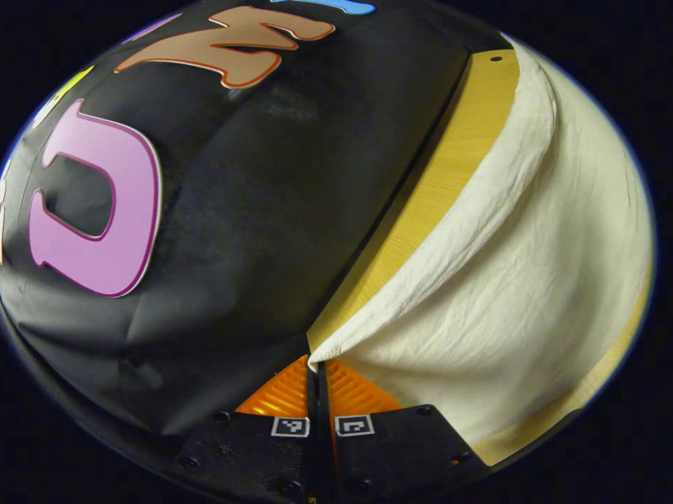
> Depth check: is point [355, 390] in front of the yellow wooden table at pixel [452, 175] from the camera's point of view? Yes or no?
yes
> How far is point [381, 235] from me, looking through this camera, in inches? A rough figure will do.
It's 17in away.
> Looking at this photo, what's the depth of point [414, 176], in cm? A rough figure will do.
About 41cm.
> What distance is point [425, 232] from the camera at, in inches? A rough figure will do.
The depth is 13in.
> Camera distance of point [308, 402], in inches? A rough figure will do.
Roughly 3in from the viewpoint.
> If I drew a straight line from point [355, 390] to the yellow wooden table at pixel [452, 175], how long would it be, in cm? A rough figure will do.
Close to 37cm.
